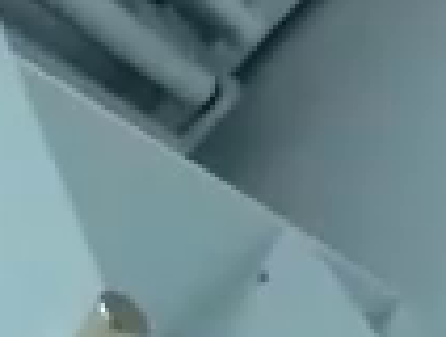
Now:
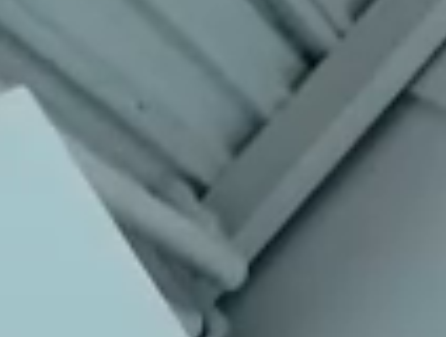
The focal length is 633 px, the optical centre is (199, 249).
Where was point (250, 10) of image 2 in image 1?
out of view
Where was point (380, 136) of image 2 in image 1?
out of view
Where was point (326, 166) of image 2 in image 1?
out of view
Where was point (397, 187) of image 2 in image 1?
out of view
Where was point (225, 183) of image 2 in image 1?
out of view
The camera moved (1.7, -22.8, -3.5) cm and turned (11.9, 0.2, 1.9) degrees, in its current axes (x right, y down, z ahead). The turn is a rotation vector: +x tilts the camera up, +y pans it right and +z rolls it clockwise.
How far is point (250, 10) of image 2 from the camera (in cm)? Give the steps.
In image 1: out of view, so can't triangulate
Estimated depth ~ 149.1 cm
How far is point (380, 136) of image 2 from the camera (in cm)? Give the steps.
In image 1: out of view, so can't triangulate
Estimated depth ~ 153.9 cm
